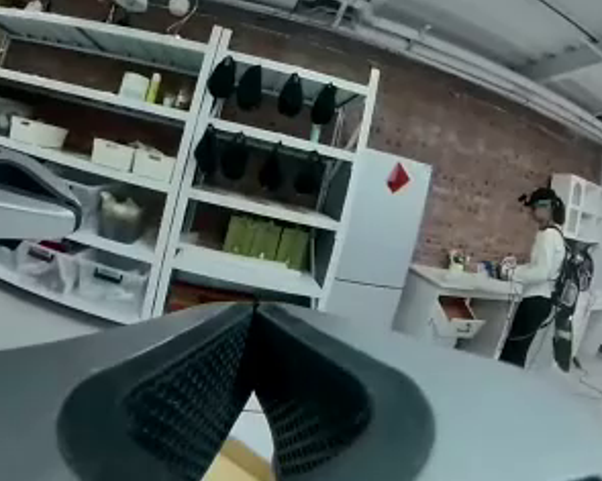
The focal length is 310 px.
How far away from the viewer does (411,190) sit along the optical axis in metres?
2.09

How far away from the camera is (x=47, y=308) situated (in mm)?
1754

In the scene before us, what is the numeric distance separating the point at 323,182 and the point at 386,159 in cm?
63.2

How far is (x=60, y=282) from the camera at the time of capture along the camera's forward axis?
1.70 metres

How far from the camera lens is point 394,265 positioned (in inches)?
86.21

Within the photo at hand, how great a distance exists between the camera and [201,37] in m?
2.11

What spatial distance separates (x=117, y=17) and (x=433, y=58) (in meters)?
2.62

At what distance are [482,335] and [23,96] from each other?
15.390 ft

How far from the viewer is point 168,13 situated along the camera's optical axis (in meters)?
1.99

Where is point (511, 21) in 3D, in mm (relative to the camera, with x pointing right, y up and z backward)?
(1948, 1750, -2036)

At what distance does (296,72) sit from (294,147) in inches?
18.64

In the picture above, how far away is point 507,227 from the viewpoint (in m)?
3.23

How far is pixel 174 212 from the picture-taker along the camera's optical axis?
5.708 feet

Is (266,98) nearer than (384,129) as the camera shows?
Yes

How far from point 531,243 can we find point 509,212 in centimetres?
58.2

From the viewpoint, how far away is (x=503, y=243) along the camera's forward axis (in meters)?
3.27

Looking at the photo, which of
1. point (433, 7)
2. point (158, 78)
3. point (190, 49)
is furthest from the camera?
point (433, 7)

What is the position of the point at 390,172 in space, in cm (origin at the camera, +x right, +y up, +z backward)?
(60.7, 43.5, -202.3)

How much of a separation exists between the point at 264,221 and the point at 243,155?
1.949ft

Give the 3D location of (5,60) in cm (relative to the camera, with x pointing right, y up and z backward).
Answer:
(-267.2, 145.5, -168.6)

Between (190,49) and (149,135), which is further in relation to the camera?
(149,135)

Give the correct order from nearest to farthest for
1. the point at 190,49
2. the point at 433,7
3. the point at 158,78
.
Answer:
1. the point at 190,49
2. the point at 158,78
3. the point at 433,7
